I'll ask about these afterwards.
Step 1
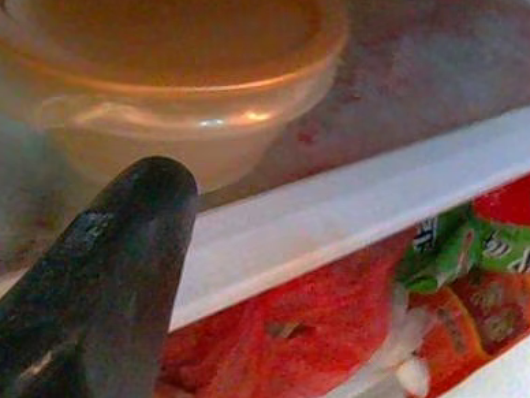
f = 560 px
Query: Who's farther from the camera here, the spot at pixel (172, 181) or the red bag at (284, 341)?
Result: the red bag at (284, 341)
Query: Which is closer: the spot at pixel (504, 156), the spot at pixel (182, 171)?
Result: the spot at pixel (182, 171)
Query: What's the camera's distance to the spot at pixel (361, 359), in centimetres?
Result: 36.3 centimetres
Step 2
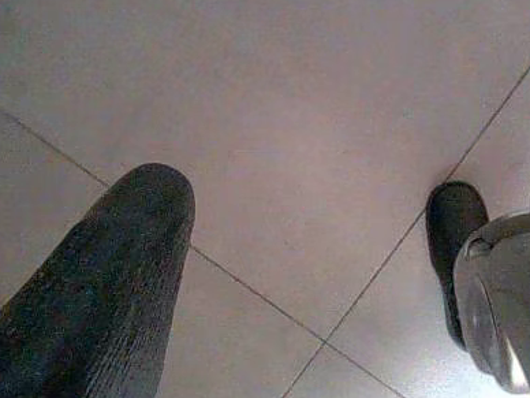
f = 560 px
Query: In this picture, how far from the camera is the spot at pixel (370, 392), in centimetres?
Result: 63.7 centimetres
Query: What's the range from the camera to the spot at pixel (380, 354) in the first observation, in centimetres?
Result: 38.7 centimetres
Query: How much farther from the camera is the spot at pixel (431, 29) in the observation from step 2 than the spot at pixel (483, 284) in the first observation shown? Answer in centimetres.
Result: 14.0 centimetres
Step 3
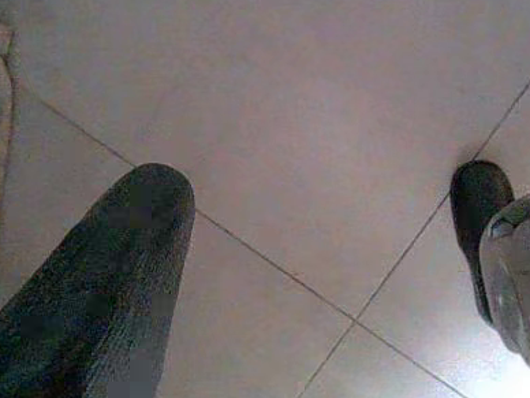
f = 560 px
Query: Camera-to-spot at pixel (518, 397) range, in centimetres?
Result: 61.1 centimetres
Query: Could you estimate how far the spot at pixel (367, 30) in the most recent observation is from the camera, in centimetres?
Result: 58.6 centimetres
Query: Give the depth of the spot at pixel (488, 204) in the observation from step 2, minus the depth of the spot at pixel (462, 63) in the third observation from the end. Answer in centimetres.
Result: 26.5 centimetres
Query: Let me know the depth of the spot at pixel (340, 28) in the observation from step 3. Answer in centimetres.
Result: 59.3 centimetres
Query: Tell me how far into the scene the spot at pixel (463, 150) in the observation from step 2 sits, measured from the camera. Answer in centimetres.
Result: 58.1 centimetres
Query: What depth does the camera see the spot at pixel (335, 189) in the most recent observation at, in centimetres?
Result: 62.4 centimetres
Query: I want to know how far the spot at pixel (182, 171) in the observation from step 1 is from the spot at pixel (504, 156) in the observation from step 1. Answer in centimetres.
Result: 19.4 centimetres
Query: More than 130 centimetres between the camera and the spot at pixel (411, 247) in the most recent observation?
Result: no
